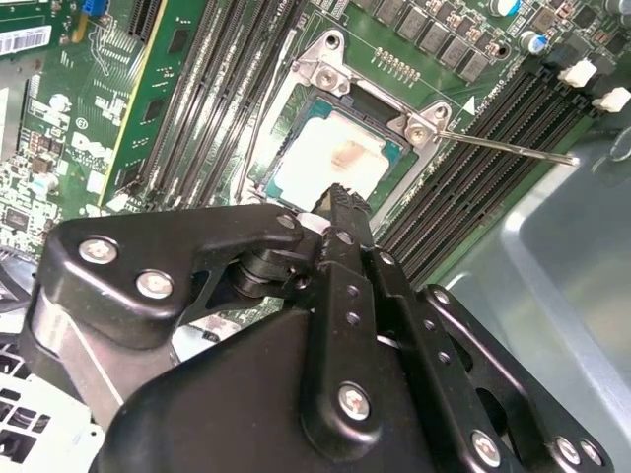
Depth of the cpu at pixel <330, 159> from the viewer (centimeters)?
17.8 cm

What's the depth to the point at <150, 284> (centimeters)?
6.9 cm

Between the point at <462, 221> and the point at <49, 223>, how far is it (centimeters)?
21.9 cm

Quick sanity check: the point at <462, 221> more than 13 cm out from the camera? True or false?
true

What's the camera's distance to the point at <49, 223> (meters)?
0.209 m

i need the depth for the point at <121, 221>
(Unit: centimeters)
7.8 cm

